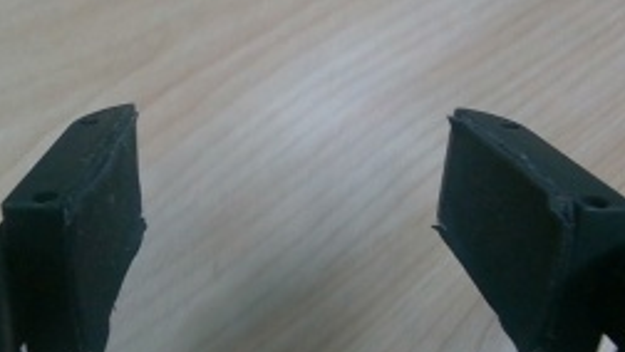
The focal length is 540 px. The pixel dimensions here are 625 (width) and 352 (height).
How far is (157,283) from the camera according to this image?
130 millimetres

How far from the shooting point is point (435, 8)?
0.621 ft

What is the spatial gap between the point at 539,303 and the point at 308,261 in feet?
0.21

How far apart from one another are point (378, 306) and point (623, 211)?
0.07m

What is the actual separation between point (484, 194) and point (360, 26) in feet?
0.34

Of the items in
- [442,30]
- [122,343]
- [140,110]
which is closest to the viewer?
[122,343]

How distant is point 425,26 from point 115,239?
13.6 cm

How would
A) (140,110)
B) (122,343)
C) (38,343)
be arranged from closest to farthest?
(38,343) < (122,343) < (140,110)

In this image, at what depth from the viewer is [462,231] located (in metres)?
0.10

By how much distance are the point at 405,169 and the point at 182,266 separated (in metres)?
0.07

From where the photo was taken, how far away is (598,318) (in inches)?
3.16

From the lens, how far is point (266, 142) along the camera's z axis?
0.505 ft

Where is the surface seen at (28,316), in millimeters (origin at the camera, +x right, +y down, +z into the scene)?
(-38, 19, 70)

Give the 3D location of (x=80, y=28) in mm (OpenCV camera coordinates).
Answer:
(-77, -49, 167)

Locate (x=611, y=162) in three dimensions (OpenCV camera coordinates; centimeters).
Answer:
(8.4, -0.4, 16.5)

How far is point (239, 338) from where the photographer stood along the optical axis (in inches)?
4.99

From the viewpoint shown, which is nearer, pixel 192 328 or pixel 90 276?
pixel 90 276

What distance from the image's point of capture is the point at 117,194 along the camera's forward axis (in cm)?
8.5

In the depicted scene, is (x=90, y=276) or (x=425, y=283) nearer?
(x=90, y=276)

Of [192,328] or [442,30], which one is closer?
[192,328]

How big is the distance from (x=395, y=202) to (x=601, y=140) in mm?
67

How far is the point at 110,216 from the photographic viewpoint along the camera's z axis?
82 millimetres

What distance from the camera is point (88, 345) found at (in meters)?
0.07
